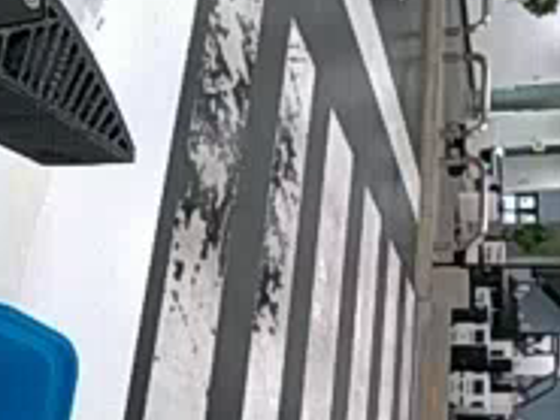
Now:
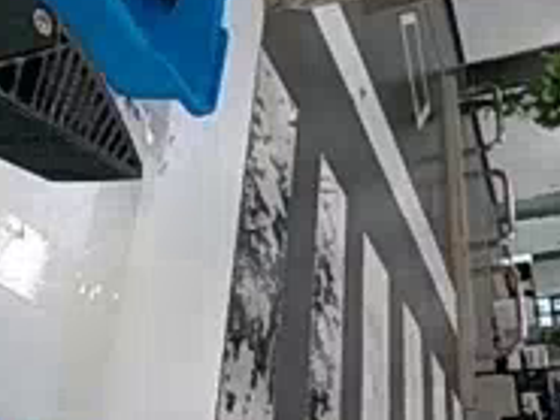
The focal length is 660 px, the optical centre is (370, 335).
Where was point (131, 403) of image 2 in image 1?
[61, 260]
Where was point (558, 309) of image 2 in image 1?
[523, 207]
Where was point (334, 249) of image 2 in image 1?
[298, 123]
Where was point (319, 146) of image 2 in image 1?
[290, 10]
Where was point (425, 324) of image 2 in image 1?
[386, 209]
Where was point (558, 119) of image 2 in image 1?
[548, 5]
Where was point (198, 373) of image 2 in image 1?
[131, 237]
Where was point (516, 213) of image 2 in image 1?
[491, 103]
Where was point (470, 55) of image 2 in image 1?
out of view
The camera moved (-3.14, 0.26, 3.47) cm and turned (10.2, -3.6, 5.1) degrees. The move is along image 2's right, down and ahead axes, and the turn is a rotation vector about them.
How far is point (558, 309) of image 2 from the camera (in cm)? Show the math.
In image 1: (523, 207)
Lens distortion: small
Without the rotation = (523, 207) rotated by (-10.2, 3.6, -5.1) degrees = (557, 310)
Shift in x = 557 − 558 = -1 px, too small to triangulate
Estimated depth ≈ 1002.6 cm
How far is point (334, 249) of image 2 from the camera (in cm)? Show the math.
In image 1: (298, 123)
Lens distortion: small
Without the rotation = (298, 123) rotated by (-10.2, 3.6, -5.1) degrees = (329, 253)
Shift in x = 329 − 334 = -5 px, too small to triangulate
Estimated depth ≈ 348.2 cm
